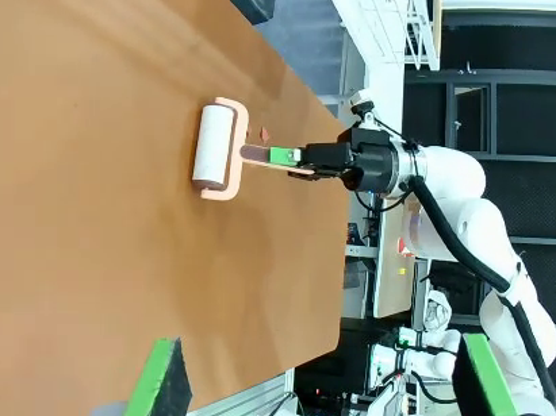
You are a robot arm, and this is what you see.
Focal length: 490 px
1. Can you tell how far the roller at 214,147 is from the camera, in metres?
0.618
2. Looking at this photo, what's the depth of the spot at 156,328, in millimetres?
555
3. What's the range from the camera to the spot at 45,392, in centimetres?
39.0
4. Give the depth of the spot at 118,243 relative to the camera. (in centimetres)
49.1
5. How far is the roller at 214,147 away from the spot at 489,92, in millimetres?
2994
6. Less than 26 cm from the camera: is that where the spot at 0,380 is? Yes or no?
no
